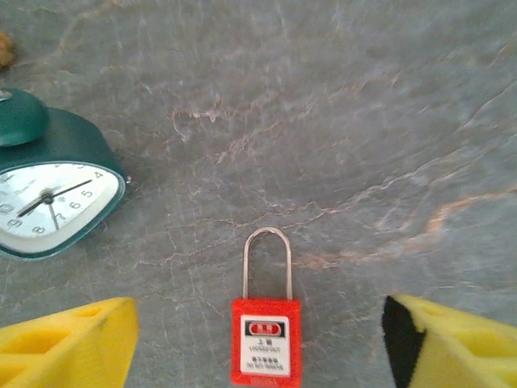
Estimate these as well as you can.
Compared with the green alarm clock located at column 63, row 179, the padlock located at column 266, row 347 sits to the right in the photo.
In image terms, the vertical direction the padlock located at column 266, row 347 must move to reach the green alarm clock located at column 63, row 179 is up.
